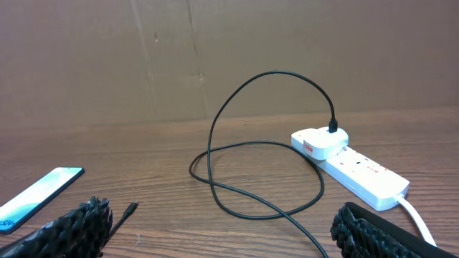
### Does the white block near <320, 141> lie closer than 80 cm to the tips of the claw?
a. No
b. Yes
b

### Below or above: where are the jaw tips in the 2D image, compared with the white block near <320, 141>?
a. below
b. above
a

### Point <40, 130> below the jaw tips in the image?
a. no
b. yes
a

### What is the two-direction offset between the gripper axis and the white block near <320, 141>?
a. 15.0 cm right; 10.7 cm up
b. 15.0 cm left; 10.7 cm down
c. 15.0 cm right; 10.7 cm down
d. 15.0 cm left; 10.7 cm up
c

